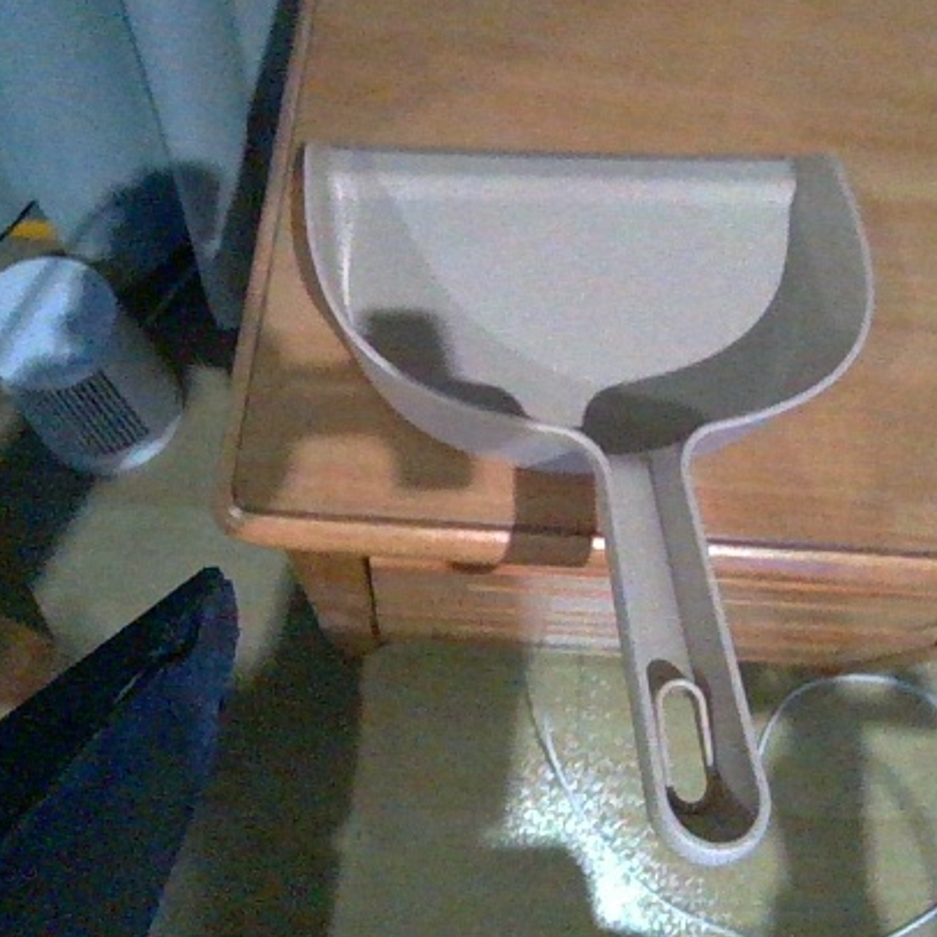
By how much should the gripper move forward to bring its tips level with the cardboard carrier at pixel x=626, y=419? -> I can't find the cardboard carrier in this picture.
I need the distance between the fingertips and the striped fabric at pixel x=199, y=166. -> I can't find the striped fabric in this picture.
